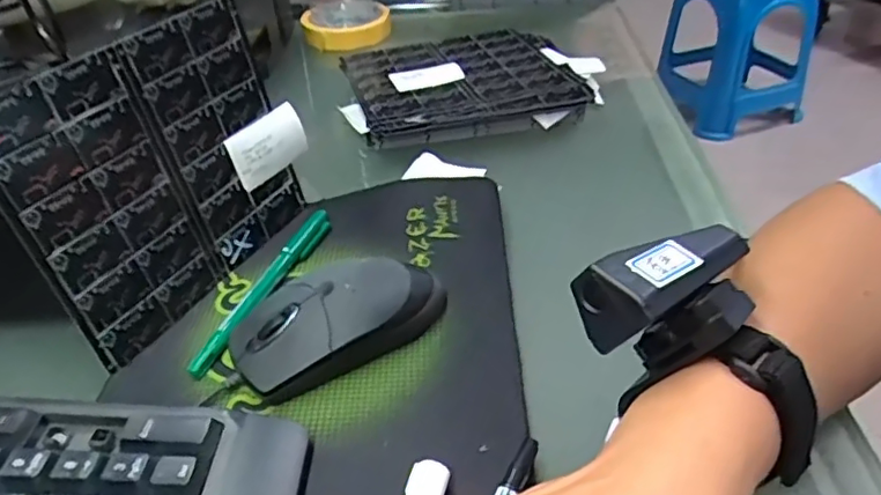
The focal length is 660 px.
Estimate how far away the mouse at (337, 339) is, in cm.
33.2
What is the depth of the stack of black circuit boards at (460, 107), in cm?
55.3
